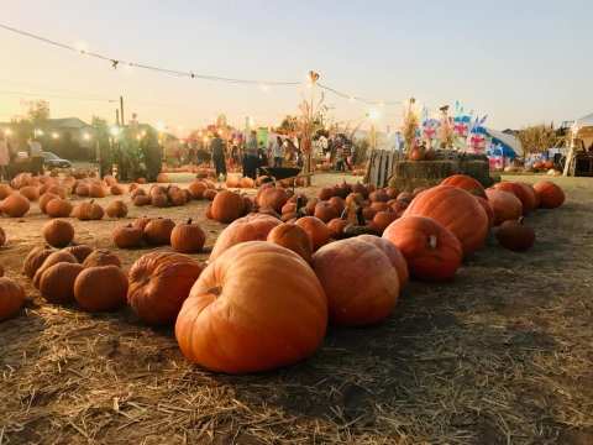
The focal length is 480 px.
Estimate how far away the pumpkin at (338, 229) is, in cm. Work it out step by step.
Endpoints: (326, 223), (348, 223)
Actual size ≈ 21.8 cm
Size in the image = 348 - 326 = 22 px
Distance from the camera = focal length · actual size / size in the image = 480 · 21.8 / 22 = 475.6 cm
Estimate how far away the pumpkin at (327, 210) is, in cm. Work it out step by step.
Endpoints: (313, 212), (338, 212)
Actual size ≈ 30.6 cm
Size in the image = 338 - 313 = 25 px
Distance from the camera = focal length · actual size / size in the image = 480 · 30.6 / 25 = 587.5 cm
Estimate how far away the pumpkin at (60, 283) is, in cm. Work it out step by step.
Endpoints: (42, 296), (81, 265)
Actual size ≈ 34.2 cm
Size in the image = √((81 - 42)² + (296 - 265)²) = 50 px
Distance from the camera = focal length · actual size / size in the image = 480 · 34.2 / 50 = 328.3 cm
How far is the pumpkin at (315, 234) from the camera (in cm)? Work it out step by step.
Endpoints: (305, 216), (324, 244)
Actual size ≈ 29.9 cm
Size in the image = √((324 - 305)² + (244 - 216)²) = 34 px
Distance from the camera = focal length · actual size / size in the image = 480 · 29.9 / 34 = 422.1 cm
